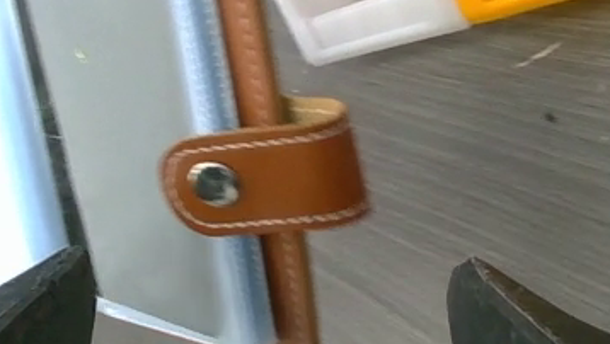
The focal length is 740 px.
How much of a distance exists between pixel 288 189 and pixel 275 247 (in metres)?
0.019

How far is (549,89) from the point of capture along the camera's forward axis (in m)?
0.350

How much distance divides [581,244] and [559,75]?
8.4 centimetres

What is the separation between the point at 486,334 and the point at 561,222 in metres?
0.216

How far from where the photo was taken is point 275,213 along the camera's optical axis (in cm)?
14.1

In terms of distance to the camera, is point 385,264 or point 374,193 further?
point 374,193

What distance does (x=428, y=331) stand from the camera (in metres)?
0.358

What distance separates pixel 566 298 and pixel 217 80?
0.722 ft

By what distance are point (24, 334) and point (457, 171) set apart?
0.969ft

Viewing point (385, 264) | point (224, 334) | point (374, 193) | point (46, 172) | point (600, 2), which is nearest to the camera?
point (224, 334)

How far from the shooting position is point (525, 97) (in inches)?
14.17

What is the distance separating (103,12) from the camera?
0.154m

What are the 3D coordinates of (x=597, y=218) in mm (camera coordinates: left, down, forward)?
(-122, 20, 311)

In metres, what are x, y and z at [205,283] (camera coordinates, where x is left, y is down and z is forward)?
(0.022, 0.024, 0.160)

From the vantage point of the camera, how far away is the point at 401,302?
1.236ft

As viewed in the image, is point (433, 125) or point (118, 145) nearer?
point (118, 145)

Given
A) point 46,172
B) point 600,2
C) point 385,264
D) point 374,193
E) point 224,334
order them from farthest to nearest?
point 374,193 > point 385,264 > point 600,2 > point 46,172 > point 224,334

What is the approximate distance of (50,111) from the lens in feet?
0.575

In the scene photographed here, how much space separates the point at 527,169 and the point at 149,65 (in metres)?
0.238

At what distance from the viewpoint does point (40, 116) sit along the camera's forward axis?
0.178 metres

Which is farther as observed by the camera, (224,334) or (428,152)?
(428,152)

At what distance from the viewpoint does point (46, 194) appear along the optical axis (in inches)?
7.28

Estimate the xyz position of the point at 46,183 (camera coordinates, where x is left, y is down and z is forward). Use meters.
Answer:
(0.065, 0.003, 0.184)
